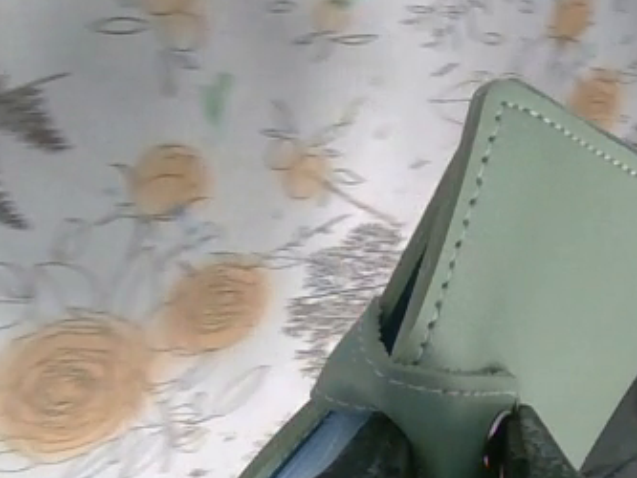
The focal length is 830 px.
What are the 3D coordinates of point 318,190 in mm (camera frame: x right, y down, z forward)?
(1, -13, 232)

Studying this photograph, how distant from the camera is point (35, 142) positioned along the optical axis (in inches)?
7.39

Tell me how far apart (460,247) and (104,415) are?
139 mm

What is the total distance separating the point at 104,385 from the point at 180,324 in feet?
0.08

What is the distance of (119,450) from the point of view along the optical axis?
0.755 ft

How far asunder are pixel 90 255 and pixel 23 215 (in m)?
0.02

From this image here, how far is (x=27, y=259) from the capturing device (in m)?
0.20

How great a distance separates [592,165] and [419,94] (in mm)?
117

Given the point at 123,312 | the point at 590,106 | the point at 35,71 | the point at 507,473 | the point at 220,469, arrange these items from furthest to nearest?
the point at 590,106 → the point at 220,469 → the point at 123,312 → the point at 35,71 → the point at 507,473

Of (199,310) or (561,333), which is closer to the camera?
(561,333)

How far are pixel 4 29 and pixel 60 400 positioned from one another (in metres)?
0.09

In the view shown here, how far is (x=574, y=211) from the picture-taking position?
12.5 cm

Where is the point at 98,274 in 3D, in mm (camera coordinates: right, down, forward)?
(-51, 9, 207)

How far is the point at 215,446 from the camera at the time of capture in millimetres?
248

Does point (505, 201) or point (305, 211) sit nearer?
point (505, 201)

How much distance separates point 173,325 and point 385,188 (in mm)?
72

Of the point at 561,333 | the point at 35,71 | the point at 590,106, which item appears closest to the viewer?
the point at 561,333

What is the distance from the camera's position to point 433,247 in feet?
0.40

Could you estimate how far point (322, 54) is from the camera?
0.22m

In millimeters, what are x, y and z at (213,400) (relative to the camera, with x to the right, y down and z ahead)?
(-29, 47, 241)

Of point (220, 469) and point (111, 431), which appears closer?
point (111, 431)

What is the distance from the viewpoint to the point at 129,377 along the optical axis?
0.731 feet

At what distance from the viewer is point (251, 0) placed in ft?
0.66
